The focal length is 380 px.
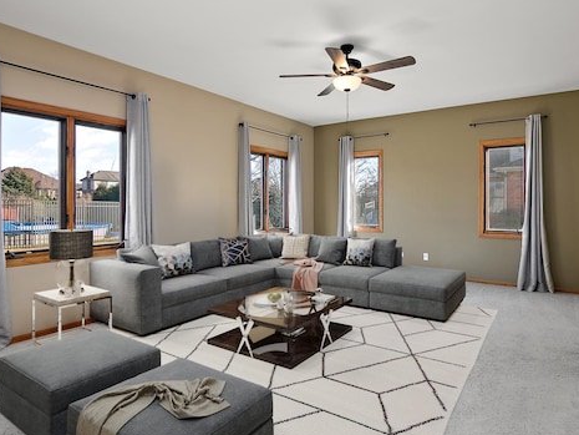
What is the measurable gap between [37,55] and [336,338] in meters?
4.01

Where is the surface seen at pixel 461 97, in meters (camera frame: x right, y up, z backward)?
(2.65, 1.84, -5.80)

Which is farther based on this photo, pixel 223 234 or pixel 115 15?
pixel 223 234

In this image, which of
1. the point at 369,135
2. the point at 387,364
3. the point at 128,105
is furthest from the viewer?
the point at 369,135

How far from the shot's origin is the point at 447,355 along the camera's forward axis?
3196 millimetres

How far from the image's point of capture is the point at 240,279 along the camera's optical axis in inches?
187

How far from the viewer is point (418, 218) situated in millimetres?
6747

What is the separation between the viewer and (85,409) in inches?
67.9

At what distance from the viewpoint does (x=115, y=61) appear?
4.52 m

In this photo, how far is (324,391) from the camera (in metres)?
2.62

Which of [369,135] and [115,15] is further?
[369,135]

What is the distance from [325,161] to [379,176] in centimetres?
124

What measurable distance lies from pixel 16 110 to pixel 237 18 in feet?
7.61

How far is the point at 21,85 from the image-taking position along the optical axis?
3762 mm

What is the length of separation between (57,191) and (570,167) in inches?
263

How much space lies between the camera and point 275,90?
5.53 metres

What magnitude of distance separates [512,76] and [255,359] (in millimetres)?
4639

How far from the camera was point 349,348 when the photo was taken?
340 cm

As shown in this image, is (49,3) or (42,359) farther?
(49,3)

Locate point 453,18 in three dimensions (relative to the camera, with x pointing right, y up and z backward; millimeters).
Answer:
(1457, 1761, -3335)

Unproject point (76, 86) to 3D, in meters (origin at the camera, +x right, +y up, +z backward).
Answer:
(-2.27, 1.40, -4.19)

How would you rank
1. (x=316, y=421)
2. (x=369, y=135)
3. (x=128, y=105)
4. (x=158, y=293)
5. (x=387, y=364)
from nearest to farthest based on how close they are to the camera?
1. (x=316, y=421)
2. (x=387, y=364)
3. (x=158, y=293)
4. (x=128, y=105)
5. (x=369, y=135)

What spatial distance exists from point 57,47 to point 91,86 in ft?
1.50
